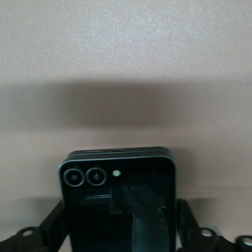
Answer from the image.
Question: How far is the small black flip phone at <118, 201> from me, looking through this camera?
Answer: approximately 0.130 m

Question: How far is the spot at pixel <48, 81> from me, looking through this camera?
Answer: approximately 0.125 m

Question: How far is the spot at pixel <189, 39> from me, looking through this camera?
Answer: approximately 0.116 m

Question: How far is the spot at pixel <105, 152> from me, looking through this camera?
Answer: approximately 0.132 m

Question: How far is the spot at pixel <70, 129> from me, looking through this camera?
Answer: approximately 0.133 m

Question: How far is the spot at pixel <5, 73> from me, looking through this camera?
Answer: approximately 0.125 m

